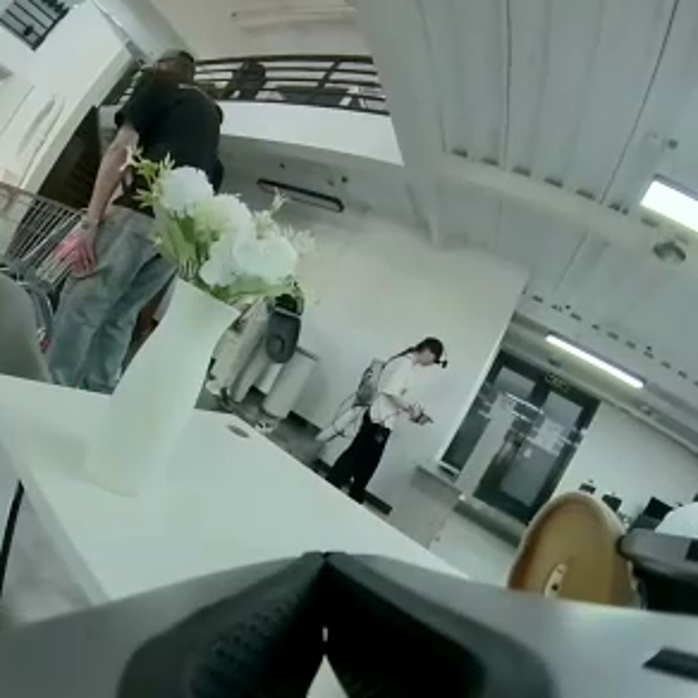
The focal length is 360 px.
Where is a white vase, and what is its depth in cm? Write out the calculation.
Position in the image: (154, 400)
Edge pixels: (125, 374), (191, 407)
Apparent size = sqrt((191 - 125)^2 + (407 - 374)^2) = 74 px
Actual size ≈ 7.8 cm
Depth = focal length * actual size / apparent size = 360 * 7.8 / 74 = 37.9 cm
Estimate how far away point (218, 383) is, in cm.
319.6
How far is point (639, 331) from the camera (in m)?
2.90
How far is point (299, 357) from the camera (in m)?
3.50
